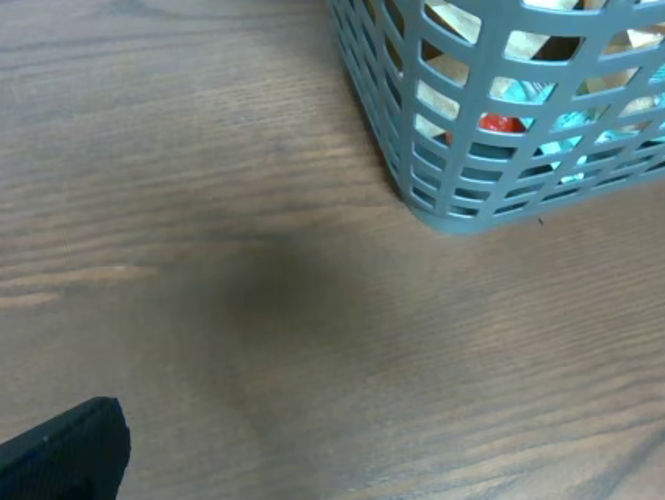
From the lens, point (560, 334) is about 12in away.
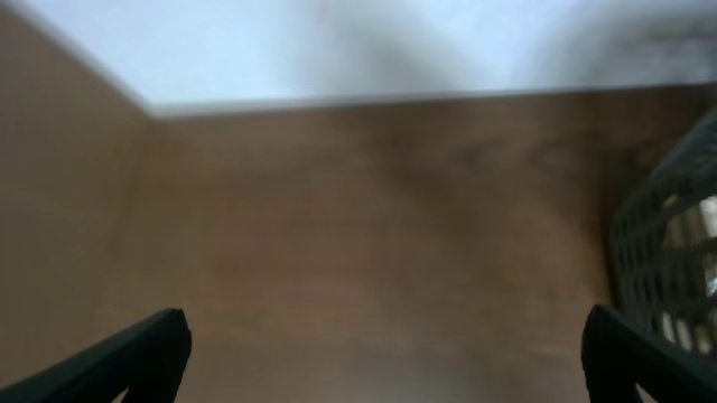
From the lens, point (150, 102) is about 24in away.
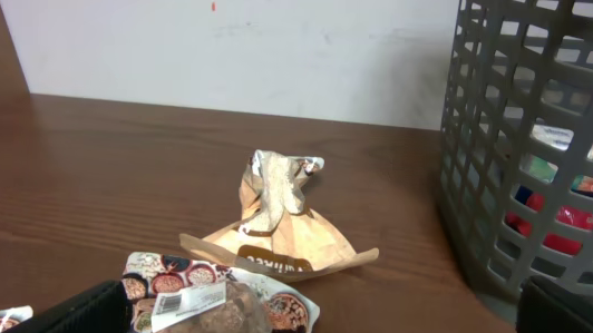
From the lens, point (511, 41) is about 9in away.
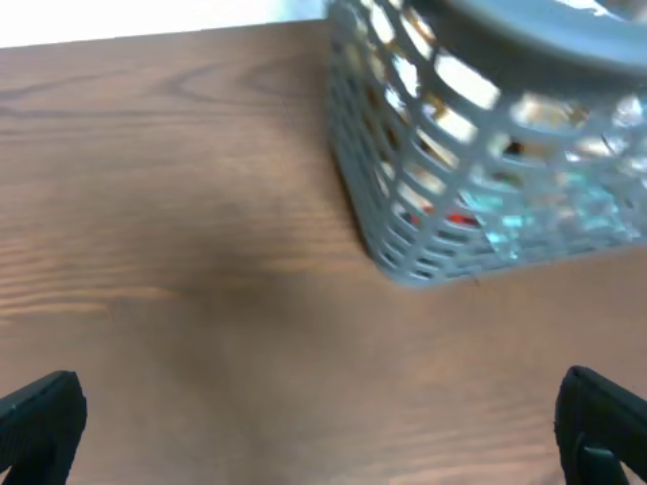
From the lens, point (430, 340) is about 15in away.
